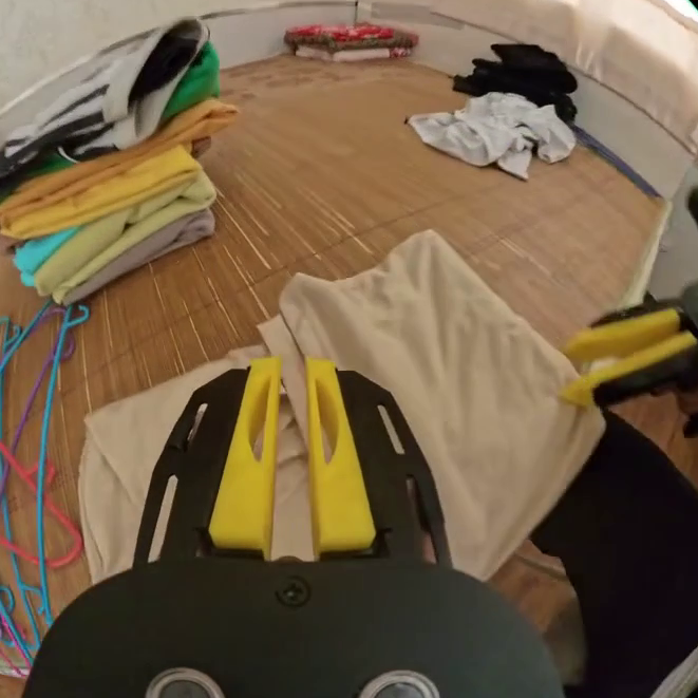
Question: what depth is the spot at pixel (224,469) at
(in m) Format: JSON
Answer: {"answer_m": 0.070}

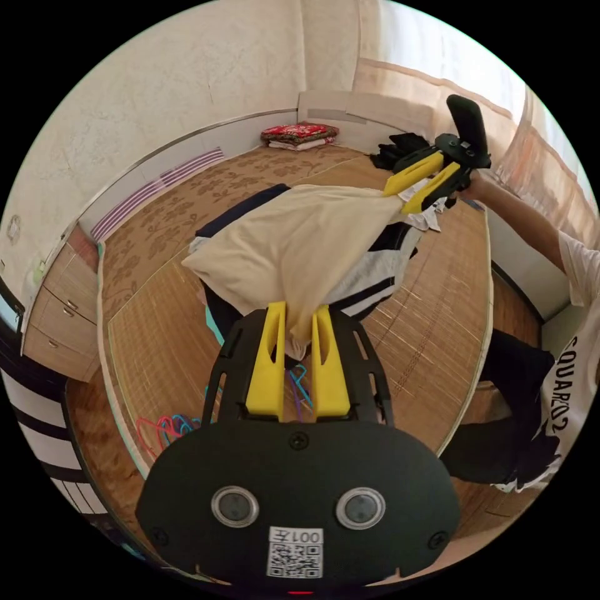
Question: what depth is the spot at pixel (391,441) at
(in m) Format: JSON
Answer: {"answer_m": 0.043}

